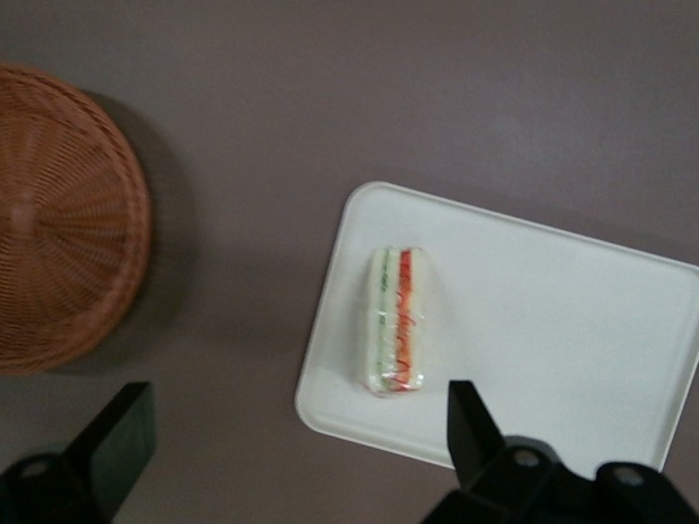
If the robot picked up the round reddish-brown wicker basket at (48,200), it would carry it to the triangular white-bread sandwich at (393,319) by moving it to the right in the frame.
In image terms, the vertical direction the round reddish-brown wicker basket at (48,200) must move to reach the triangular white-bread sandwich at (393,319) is down.
